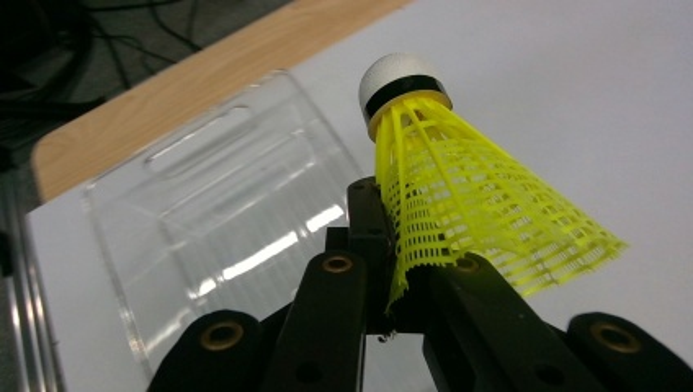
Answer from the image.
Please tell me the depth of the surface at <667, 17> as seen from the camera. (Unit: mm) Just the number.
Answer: 302
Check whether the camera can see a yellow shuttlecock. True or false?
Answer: true
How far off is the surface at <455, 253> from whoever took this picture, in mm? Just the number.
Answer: 75
